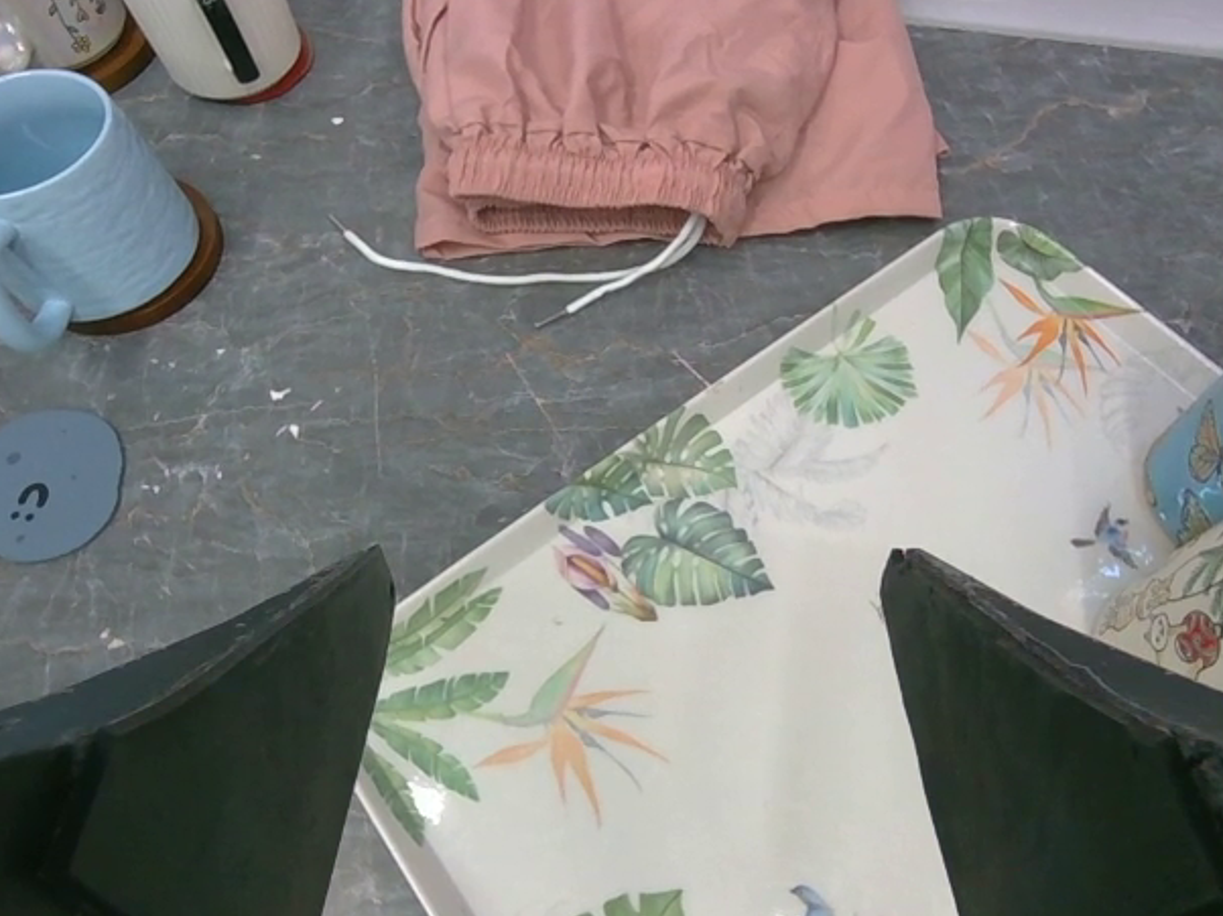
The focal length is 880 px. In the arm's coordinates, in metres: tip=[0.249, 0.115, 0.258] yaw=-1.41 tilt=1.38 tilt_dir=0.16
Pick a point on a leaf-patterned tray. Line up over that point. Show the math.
Leaf-patterned tray: pixel (638, 789)
Going straight down, the gripper lands at: (651, 783)
Offset right in the picture ≈ -0.004 m
Offset up in the picture ≈ -0.002 m
Picture right, in the arm's axes = (cos(yaw), sin(yaw)) = (cos(-1.41), sin(-1.41)) = (0.160, -0.987)
Picture up, in the arm's axes = (-sin(yaw), cos(yaw)) = (0.987, 0.160)
Move = offset right × picture right + offset up × picture up = -0.004 × (0.160, -0.987) + (-0.002) × (0.987, 0.160) = (-0.003, 0.004) m
New position = tip + move = (0.249, 0.115) + (-0.003, 0.004) = (0.246, 0.119) m
Length of the move = √((-0.003)² + 0.004²) = 0.005 m
Lined up before the move (within 0.02 m)? 0.005 < 0.02, so yes
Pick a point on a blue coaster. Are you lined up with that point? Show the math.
Blue coaster: pixel (41, 484)
Going straight down, the gripper lands at: (651, 783)
Offset right in the picture ≈ -0.304 m
Offset up in the picture ≈ 0.143 m
Picture right, in the arm's axes = (cos(yaw), sin(yaw)) = (cos(-1.41), sin(-1.41)) = (0.160, -0.987)
Picture up, in the arm's axes = (-sin(yaw), cos(yaw)) = (0.987, 0.160)
Move = offset right × picture right + offset up × picture up = -0.304 × (0.160, -0.987) + 0.143 × (0.987, 0.160) = (0.093, 0.323) m
New position = tip + move = (0.249, 0.115) + (0.093, 0.323) = (0.342, 0.438) m
Length of the move = √(0.093² + 0.323²) = 0.336 m
Lined up (within 0.02 m)? 0.336 ≥ 0.02, so no
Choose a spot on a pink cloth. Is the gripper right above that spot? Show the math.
Pink cloth: pixel (638, 100)
Going straight down, the gripper lands at: (651, 783)
Offset right in the picture ≈ -0.004 m
Offset up in the picture ≈ 0.345 m
Picture right, in the arm's axes = (cos(yaw), sin(yaw)) = (cos(-1.41), sin(-1.41)) = (0.160, -0.987)
Picture up, in the arm's axes = (-sin(yaw), cos(yaw)) = (0.987, 0.160)
Move = offset right × picture right + offset up × picture up = -0.004 × (0.160, -0.987) + 0.345 × (0.987, 0.160) = (0.340, 0.059) m
New position = tip + move = (0.249, 0.115) + (0.340, 0.059) = (0.589, 0.174) m
Length of the move = √(0.340² + 0.059²) = 0.345 m
Lined up (within 0.02 m)? 0.345 ≥ 0.02, so no
